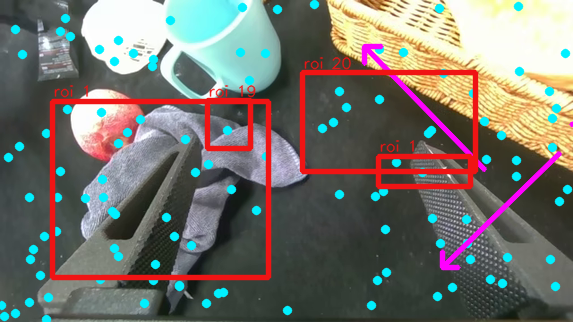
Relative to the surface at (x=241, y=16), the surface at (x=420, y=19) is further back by 0.049 metres.
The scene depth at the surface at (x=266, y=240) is 0.260 metres.
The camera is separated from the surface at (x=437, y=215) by 0.106 metres.
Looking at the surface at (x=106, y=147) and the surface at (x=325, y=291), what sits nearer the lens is the surface at (x=325, y=291).
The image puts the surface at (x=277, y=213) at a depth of 0.263 metres.
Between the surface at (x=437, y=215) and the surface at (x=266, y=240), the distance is 0.177 metres.
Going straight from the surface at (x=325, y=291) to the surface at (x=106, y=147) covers 0.248 metres.
